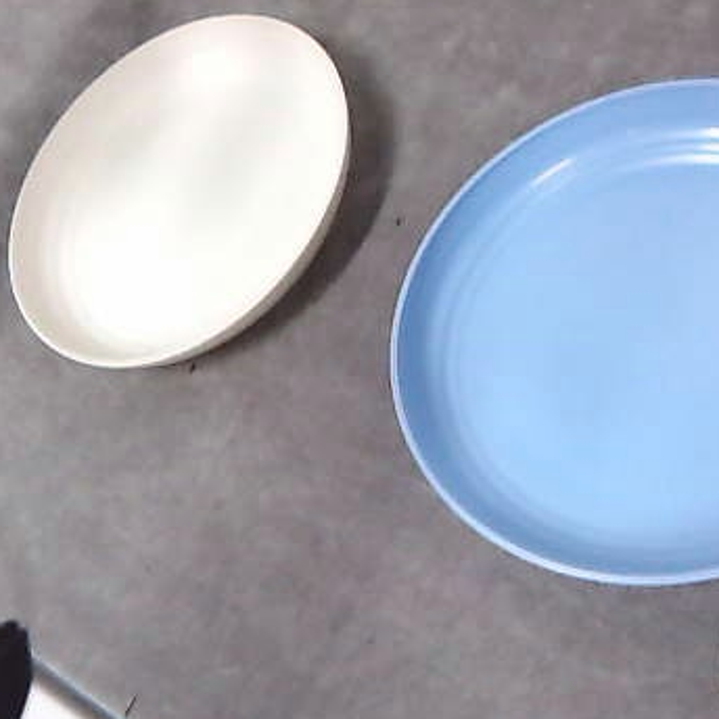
<question>Dragging the blue plate at (x=671, y=335) to the right in the image: away from the centre or toward the centre?</question>
<answer>Away from the centre.</answer>
<question>Suppose a fan blew on the blue plate at (x=671, y=335) from the side that faces away from the centre of the picture. Which way would it get pushed, right or left?</question>
<answer>Left.</answer>
<question>Which way, left or right, should the robot turn its wrist to bring the white plate at (x=184, y=187) to the middle of the picture?</question>
<answer>Left.</answer>
